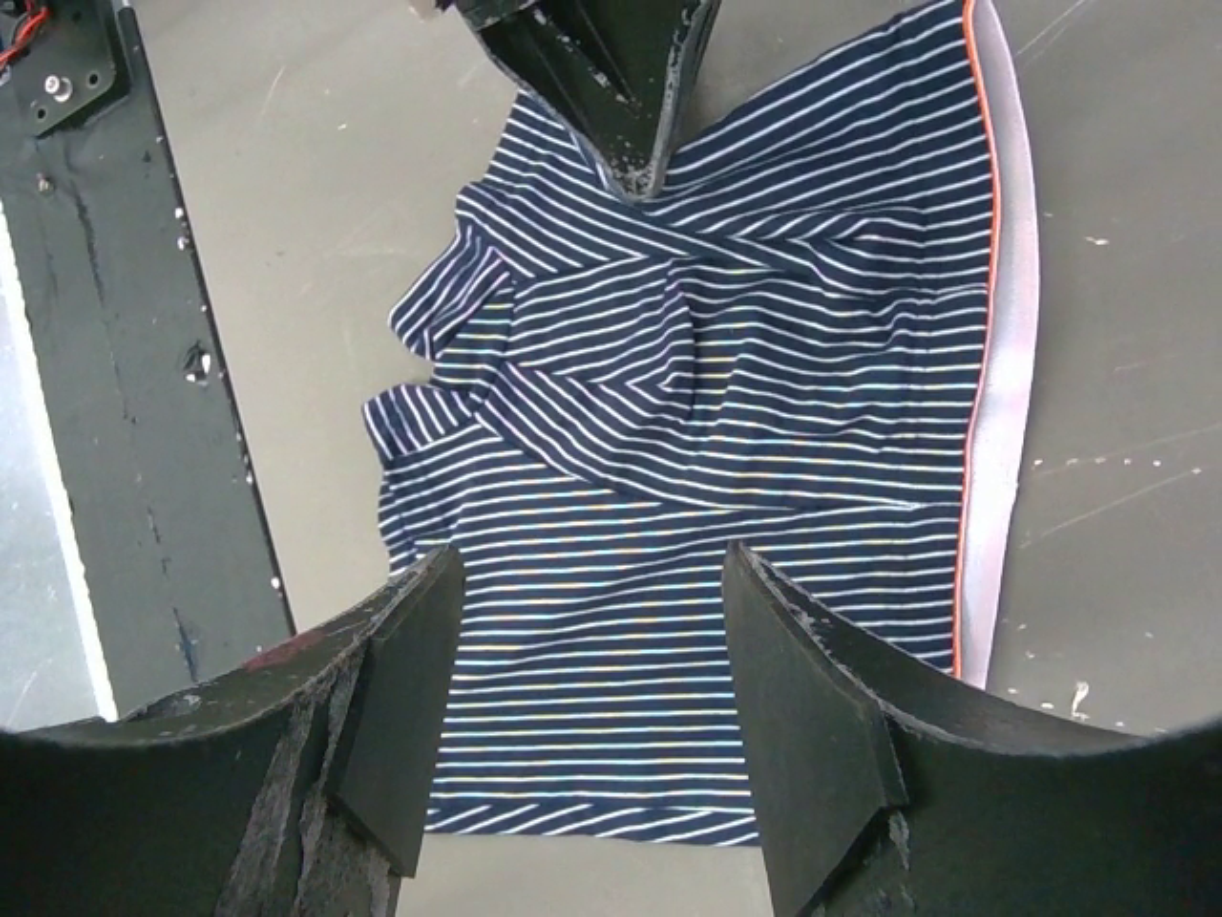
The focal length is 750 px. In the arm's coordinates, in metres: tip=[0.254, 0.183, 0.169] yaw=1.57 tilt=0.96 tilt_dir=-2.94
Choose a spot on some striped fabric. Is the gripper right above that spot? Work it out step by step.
Striped fabric: pixel (739, 354)
Where the gripper would land: (705, 540)
Offset right in the image ~ 0.015 m
Offset up in the image ~ 0.072 m
Image right, in the arm's axes = (cos(yaw), sin(yaw)) = (cos(1.57), sin(1.57)) = (0.001, 1.000)
Image up, in the arm's axes = (-sin(yaw), cos(yaw)) = (-1.000, 0.001)
Move = offset right * image right + offset up * image up = 0.015 * (0.001, 1.000) + 0.072 * (-1.000, 0.001) = (-0.072, 0.015) m
Target = tip + move = (0.254, 0.183) + (-0.072, 0.015) = (0.182, 0.198) m
Distance to move = sqrt((-0.072)**2 + 0.015**2) = 0.074 m
Lined up (within 0.02 m)? 0.074 >= 0.02, so no
